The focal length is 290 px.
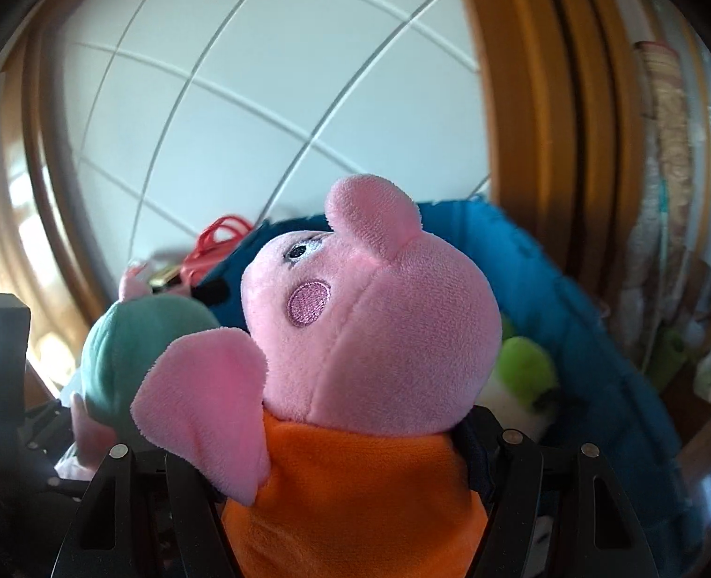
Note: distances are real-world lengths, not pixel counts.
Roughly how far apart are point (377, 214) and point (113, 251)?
1202mm

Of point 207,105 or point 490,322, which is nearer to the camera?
point 490,322

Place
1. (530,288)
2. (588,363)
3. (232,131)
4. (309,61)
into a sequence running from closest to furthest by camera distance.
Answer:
(588,363)
(530,288)
(309,61)
(232,131)

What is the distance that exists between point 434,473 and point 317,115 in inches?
28.81

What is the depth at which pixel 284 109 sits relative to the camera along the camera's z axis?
0.60 meters

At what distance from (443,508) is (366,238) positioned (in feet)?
0.29

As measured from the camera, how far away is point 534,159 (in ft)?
1.70

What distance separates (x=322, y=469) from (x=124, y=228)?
1.11m

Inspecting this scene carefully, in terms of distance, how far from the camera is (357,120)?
0.61 meters

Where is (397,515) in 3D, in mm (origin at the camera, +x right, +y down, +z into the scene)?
(13, 66, 65)

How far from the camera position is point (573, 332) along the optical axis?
0.572 ft

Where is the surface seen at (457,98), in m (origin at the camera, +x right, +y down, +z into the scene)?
(0.248, -0.467, 0.559)

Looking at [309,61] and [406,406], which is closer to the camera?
[406,406]

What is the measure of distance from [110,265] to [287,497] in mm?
1259

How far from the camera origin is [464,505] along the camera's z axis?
0.225ft

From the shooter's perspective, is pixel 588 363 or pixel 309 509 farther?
pixel 588 363

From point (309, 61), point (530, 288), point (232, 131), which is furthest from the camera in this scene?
point (232, 131)

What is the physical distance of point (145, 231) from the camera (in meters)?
0.78

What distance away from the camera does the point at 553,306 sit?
0.21 metres

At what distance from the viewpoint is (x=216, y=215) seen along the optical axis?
29.62 inches

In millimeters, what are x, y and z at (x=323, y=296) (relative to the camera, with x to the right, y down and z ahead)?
(-10, 2, 89)

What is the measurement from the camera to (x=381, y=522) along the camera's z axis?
0.06 m

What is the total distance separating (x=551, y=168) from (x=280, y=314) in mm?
665
